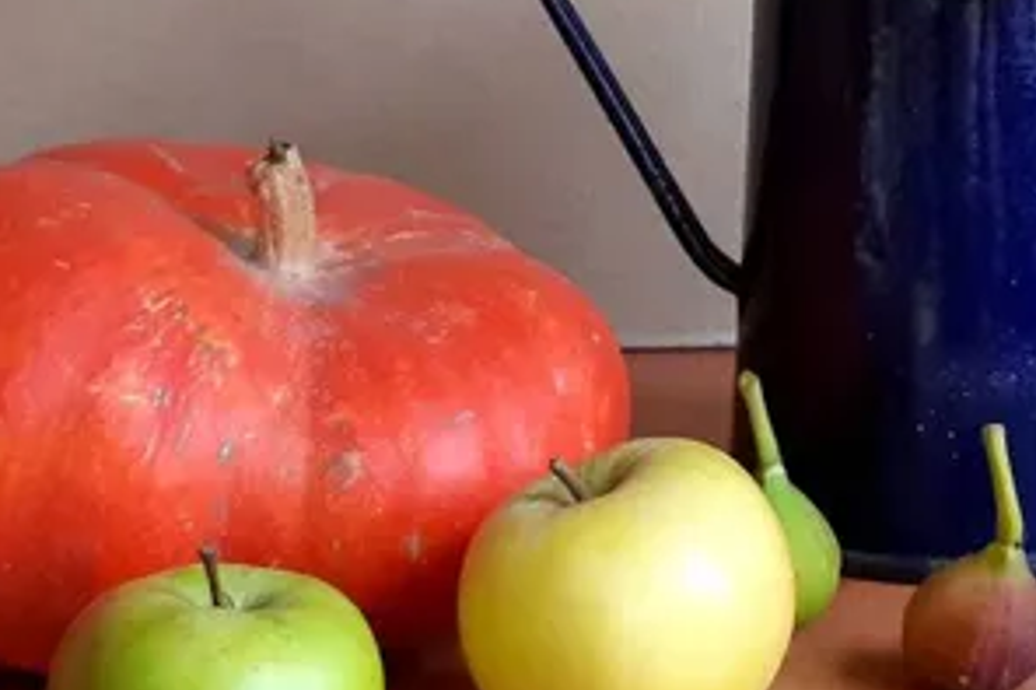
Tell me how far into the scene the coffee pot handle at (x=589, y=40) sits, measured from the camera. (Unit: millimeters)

902 millimeters.

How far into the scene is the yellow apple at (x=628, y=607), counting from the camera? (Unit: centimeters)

74.7 centimeters.

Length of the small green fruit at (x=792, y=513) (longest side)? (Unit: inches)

2.3 inches.

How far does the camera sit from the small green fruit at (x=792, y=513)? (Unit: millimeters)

818 millimeters.

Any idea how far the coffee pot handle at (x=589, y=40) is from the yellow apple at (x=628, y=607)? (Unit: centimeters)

19.3 centimeters.

